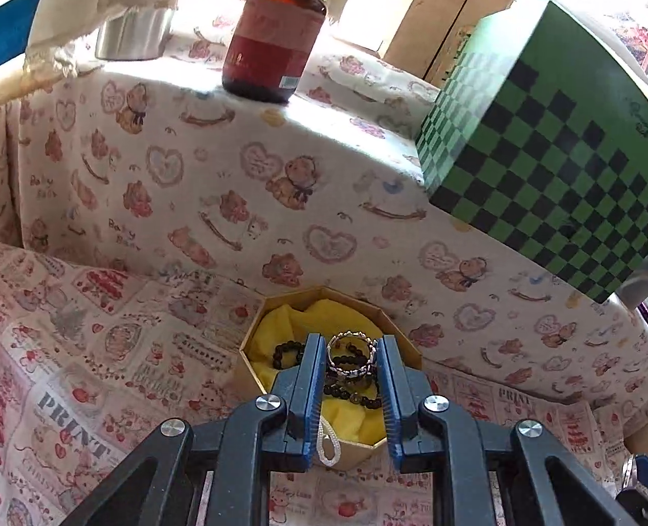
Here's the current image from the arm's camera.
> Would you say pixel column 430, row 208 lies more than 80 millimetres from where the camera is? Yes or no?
Yes.
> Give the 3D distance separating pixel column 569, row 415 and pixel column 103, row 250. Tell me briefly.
Estimated: 559 millimetres.
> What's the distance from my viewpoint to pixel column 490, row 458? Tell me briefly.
That's 59 millimetres.
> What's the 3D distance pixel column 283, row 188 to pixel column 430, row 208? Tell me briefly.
I'd say 93 millimetres.
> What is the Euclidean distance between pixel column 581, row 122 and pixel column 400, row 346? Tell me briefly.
Best guess: 190 millimetres.
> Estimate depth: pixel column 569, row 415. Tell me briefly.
Roughly 267 millimetres from the viewpoint.
